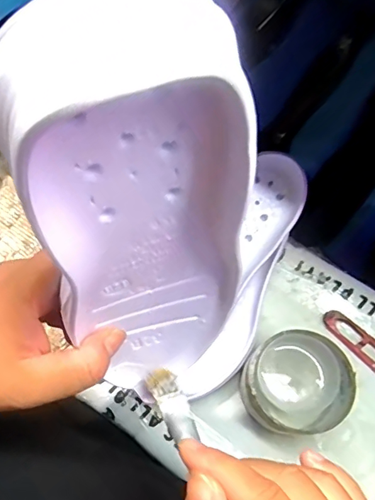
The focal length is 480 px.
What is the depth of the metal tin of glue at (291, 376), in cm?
40.7
